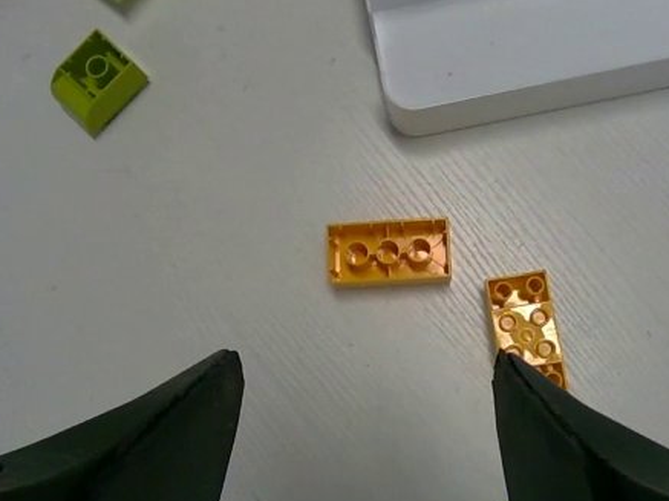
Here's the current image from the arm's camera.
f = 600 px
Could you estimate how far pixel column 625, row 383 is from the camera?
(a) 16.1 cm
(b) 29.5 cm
b
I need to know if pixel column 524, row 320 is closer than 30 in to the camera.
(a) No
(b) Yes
b
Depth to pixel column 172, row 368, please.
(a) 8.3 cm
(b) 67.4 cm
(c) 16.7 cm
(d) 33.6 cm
d
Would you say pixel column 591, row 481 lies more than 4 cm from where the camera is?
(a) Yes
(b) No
a
